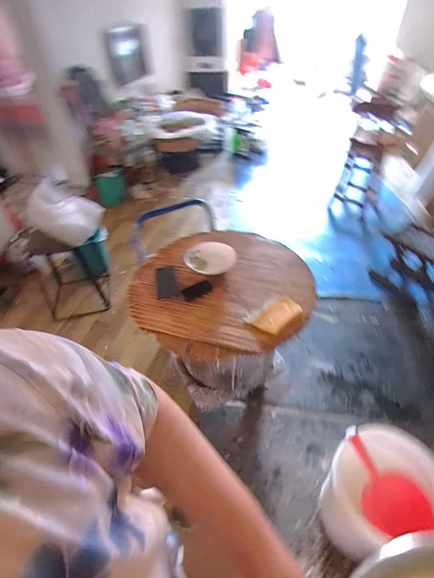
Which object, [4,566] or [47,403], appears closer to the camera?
[4,566]

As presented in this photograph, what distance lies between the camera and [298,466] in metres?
1.24

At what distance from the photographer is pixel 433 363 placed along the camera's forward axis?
1.54 metres

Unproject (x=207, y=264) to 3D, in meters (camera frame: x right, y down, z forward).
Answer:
(-0.035, -0.092, 1.183)

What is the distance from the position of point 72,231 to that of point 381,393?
183.2 centimetres

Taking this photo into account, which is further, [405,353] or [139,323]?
[405,353]

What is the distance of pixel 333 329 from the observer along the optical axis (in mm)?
1693

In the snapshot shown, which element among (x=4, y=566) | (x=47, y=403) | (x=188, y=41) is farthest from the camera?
(x=188, y=41)

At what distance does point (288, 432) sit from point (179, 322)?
2.451 feet

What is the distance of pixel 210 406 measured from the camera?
1321 mm

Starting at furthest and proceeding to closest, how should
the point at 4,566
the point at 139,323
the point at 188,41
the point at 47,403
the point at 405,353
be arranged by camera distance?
the point at 188,41, the point at 405,353, the point at 139,323, the point at 47,403, the point at 4,566

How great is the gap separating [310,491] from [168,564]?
1089mm

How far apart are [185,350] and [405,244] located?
5.582 feet

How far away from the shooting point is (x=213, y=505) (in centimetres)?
33.5

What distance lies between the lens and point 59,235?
183.9 cm

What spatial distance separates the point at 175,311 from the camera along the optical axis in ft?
3.40

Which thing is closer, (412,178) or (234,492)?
(234,492)

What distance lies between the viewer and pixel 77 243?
71.58 inches

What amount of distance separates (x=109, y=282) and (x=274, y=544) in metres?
1.99

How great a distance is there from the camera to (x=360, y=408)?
138.1 cm

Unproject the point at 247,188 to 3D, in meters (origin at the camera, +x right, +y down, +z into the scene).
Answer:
(0.259, -0.861, 2.631)

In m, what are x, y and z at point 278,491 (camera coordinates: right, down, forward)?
(0.236, 0.775, 1.181)

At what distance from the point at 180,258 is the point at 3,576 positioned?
116.1cm
